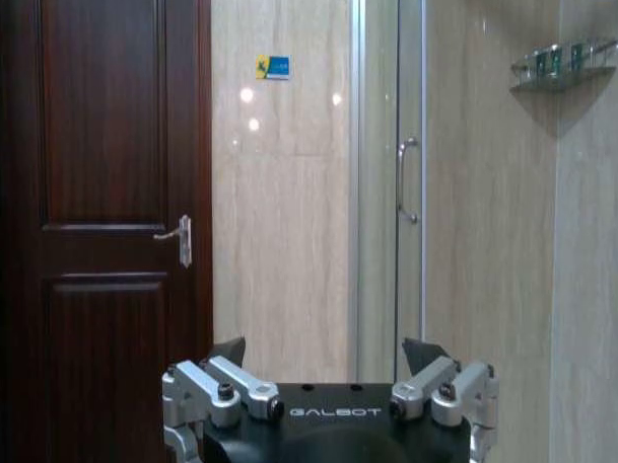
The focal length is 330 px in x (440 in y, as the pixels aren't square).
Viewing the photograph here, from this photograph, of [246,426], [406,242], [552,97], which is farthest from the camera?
[552,97]

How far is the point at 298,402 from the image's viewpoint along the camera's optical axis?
0.138m

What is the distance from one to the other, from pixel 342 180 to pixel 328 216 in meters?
0.114

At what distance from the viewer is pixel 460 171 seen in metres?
1.287

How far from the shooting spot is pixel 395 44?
891 millimetres

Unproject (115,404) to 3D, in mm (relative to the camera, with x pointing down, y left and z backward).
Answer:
(504, 751, -1245)

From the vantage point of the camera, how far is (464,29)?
1.280m

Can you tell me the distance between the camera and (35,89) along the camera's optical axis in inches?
46.48

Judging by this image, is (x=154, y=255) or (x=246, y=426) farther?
(x=154, y=255)

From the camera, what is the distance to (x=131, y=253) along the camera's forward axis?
1236mm

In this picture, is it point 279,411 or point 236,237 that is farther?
point 236,237

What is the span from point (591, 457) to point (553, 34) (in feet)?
4.028

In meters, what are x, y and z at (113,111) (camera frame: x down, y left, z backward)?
(-0.336, 0.734, -1.221)

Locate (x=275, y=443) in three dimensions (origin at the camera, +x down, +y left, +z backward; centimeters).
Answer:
(5.8, 1.2, -11.8)

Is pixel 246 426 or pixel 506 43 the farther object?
pixel 506 43

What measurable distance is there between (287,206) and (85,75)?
2.733ft

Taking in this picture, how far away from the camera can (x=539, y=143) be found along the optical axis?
132.2 centimetres

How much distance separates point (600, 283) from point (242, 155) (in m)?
1.325

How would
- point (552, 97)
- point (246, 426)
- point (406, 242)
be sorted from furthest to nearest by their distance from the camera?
point (552, 97) → point (406, 242) → point (246, 426)

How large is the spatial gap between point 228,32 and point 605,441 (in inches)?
67.64

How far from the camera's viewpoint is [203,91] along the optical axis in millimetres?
1154

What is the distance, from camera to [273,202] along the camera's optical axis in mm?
1211

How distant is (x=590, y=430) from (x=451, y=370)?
4.915ft
